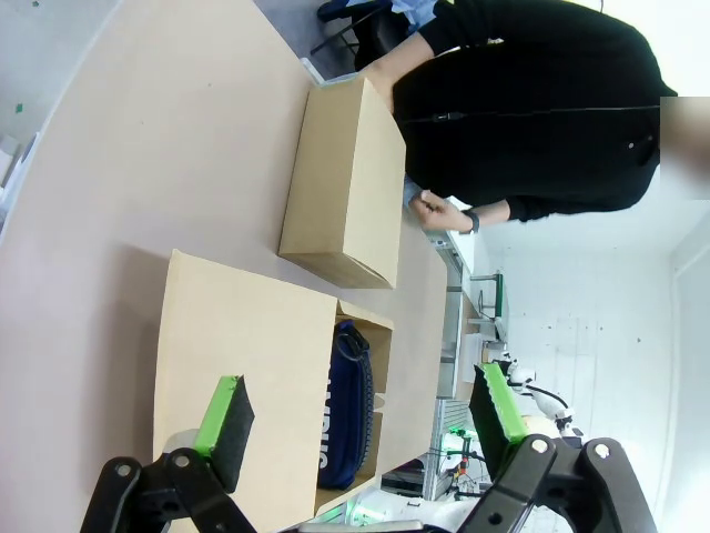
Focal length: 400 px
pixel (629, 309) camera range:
328.3 centimetres.
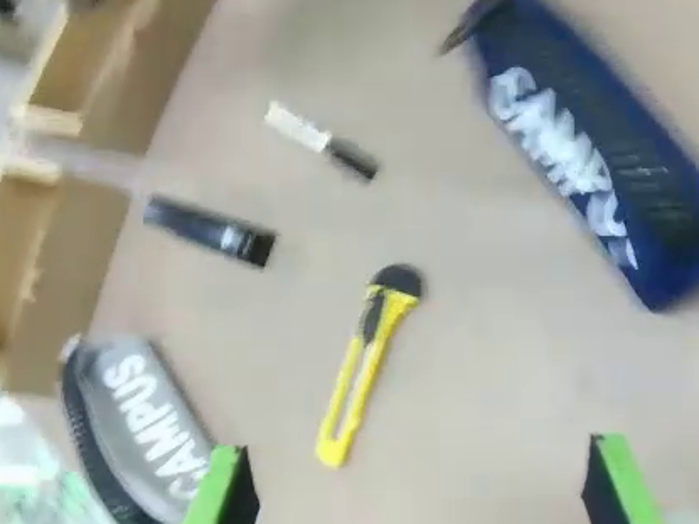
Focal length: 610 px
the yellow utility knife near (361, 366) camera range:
41.2 centimetres.
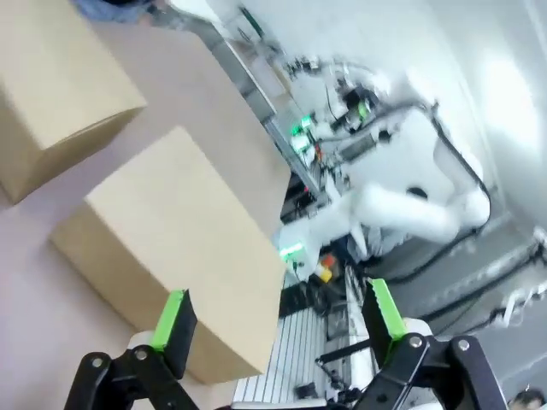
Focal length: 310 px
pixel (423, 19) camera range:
290.9 centimetres.
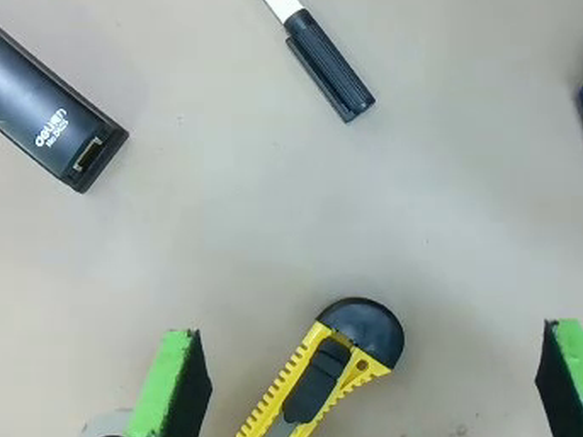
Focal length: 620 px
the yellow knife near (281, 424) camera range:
24.2 centimetres.
